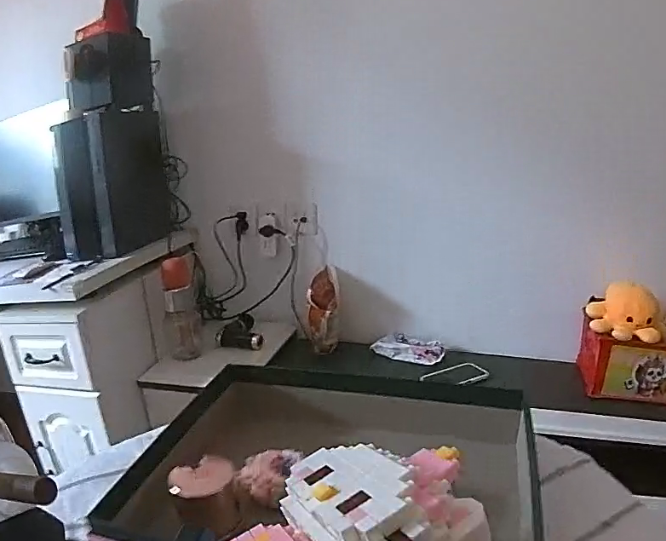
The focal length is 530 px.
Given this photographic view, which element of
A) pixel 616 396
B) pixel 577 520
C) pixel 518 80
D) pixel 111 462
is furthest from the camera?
pixel 518 80

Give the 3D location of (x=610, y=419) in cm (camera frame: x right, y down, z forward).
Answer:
(62.2, 29.8, 102.1)

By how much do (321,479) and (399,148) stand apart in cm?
127.1

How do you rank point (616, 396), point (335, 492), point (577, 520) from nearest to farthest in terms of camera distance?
point (335, 492)
point (577, 520)
point (616, 396)

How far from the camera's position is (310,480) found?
0.327ft

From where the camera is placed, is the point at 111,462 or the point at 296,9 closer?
the point at 111,462

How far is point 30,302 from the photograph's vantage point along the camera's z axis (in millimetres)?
1080

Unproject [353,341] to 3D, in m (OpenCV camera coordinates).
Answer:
(0.056, 0.197, 1.456)

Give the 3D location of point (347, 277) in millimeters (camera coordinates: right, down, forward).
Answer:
(38, 18, 1422)

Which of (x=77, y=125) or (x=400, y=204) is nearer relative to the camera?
(x=77, y=125)

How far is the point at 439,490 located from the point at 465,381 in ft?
3.830

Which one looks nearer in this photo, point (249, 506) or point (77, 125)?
point (249, 506)

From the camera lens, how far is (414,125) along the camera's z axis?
1284 millimetres

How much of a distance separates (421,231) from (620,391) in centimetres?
63.3

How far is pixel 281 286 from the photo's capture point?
57.66 inches

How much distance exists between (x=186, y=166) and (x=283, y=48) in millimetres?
431

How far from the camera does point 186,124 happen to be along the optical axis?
1.428 meters

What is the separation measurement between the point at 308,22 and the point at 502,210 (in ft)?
2.267

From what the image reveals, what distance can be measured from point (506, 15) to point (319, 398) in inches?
44.55

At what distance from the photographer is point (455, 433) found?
0.434 meters

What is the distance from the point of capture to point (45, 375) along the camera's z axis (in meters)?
1.084

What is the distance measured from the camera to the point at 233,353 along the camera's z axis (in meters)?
1.302

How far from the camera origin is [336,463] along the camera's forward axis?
0.336 ft
